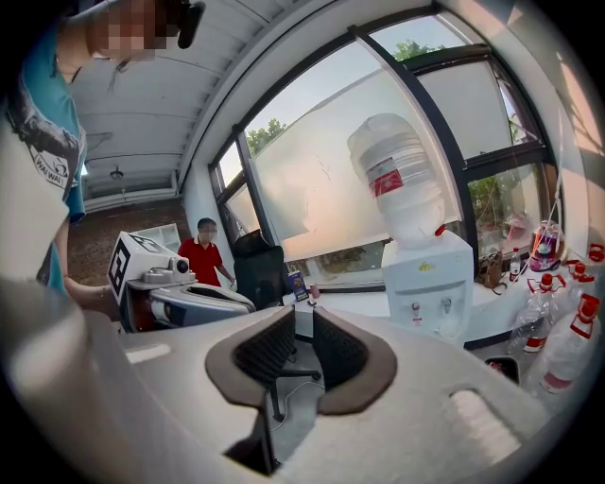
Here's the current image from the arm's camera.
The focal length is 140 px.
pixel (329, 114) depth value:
910 mm
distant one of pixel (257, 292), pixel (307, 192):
Pixel (307, 192)
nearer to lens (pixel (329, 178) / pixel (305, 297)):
Pixel (329, 178)
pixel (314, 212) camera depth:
1233 mm
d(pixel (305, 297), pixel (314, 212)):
813 mm
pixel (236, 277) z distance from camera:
1179 mm
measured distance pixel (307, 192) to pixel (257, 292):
931 mm
